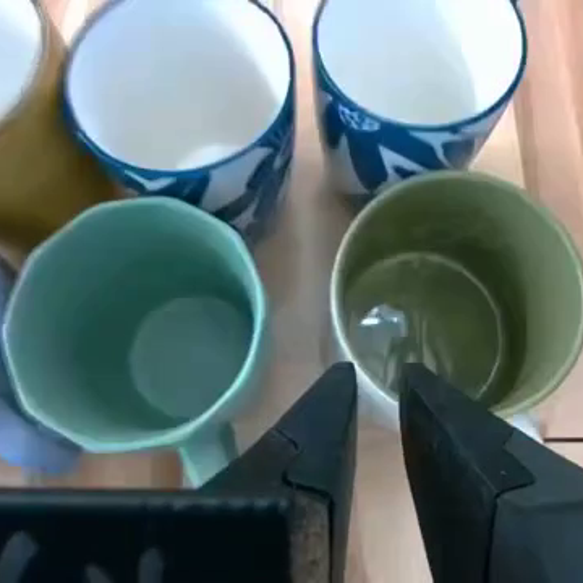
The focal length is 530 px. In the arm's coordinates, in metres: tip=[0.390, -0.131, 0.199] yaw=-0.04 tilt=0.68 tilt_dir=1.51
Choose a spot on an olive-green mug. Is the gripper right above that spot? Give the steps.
Olive-green mug: pixel (462, 292)
Spot straight below the gripper: (350, 445)
Gap right in the image ≈ 0.058 m
Gap up in the image ≈ 0.075 m
Image right, in the arm's axes = (cos(yaw), sin(yaw)) = (cos(-0.04), sin(-0.04)) = (0.999, -0.040)
Image up, in the arm's axes = (-sin(yaw), cos(yaw)) = (0.040, 0.999)
Move = gap right × image right + gap up × image up = 0.058 × (0.999, -0.040) + 0.075 × (0.040, 0.999) = (0.061, 0.073) m
Goal = tip + move = (0.390, -0.131) + (0.061, 0.073) = (0.451, -0.058) m
Distance to move = √(0.061² + 0.073²) = 0.095 m
Lined up (within 0.02 m)? 0.095 ≥ 0.02, so no
